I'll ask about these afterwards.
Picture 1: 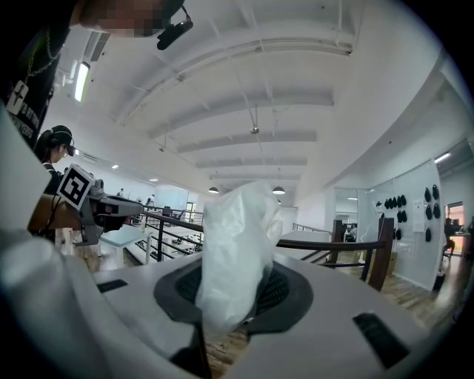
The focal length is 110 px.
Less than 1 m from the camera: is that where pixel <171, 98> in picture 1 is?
no

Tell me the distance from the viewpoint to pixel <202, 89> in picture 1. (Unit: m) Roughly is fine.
Somewhere near 1.9 m.

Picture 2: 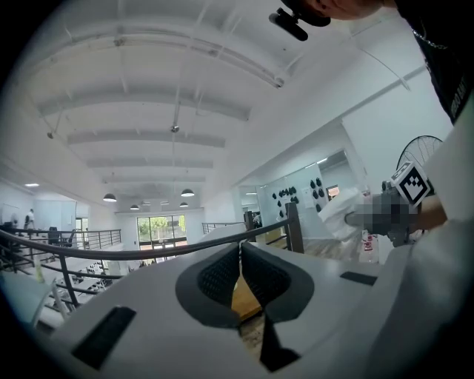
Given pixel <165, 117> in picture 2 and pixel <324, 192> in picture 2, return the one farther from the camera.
Pixel <324, 192> in picture 2, by depth.

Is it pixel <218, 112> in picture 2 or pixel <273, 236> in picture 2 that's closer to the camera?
Pixel <218, 112> in picture 2, by the look of it.

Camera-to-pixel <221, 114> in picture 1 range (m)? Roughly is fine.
Somewhere near 2.3 m.

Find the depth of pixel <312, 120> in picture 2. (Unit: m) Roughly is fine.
About 1.3 m from the camera.

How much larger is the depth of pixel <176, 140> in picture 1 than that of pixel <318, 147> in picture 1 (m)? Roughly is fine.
The gap is 0.9 m.

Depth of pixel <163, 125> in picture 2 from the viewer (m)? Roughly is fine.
It's about 2.4 m away.

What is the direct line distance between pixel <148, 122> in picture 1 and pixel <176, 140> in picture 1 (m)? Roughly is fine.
About 1.2 m, straight-line.

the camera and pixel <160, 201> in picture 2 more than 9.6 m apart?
no

